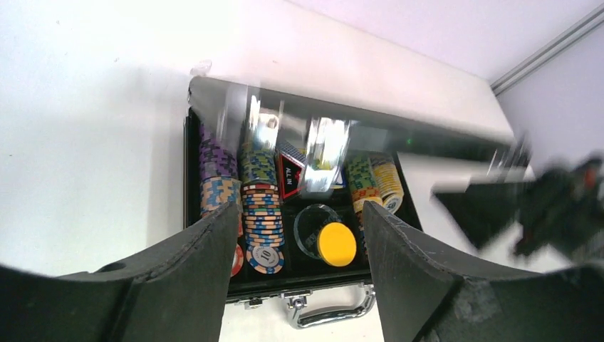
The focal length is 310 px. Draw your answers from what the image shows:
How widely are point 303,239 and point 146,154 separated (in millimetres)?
192

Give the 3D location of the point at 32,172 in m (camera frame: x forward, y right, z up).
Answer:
(0.271, -0.242, 0.000)

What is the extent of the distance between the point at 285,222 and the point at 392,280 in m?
0.250

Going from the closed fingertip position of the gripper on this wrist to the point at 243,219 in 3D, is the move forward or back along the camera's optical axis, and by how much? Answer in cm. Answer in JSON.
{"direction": "forward", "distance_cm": 16.1}

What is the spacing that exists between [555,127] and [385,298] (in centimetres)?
87.3

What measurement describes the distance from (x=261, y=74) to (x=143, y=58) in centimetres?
15.9

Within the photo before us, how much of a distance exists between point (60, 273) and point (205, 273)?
0.231 metres

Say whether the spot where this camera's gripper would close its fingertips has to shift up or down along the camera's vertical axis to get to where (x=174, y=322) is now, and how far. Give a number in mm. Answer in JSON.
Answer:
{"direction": "down", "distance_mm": 19}

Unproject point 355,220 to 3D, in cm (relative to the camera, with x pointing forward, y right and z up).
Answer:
(37.9, 6.4, -6.0)

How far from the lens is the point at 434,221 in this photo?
19.02 inches

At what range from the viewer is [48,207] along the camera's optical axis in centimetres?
26.4

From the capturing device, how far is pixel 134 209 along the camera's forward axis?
295 millimetres

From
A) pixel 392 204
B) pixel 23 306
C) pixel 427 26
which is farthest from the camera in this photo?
pixel 427 26

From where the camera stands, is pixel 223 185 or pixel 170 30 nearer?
pixel 223 185

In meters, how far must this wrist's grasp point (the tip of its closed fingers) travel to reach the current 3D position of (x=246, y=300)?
0.162

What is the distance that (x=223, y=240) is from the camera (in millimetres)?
118

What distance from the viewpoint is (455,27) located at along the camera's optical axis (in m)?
0.685

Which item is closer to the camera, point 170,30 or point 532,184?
point 532,184

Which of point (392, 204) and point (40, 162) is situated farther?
point (392, 204)

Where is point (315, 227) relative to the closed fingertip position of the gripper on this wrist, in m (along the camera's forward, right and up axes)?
(0.205, 0.015, -0.047)

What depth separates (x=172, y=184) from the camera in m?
0.323

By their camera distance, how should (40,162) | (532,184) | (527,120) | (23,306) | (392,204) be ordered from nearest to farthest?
(23,306) < (532,184) < (40,162) < (392,204) < (527,120)

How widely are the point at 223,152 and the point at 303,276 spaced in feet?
0.485

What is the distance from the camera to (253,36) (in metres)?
0.491

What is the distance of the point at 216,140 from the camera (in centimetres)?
31.7

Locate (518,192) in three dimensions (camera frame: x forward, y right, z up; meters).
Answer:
(0.255, 0.181, -0.017)

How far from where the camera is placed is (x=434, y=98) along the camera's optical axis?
67.2 centimetres
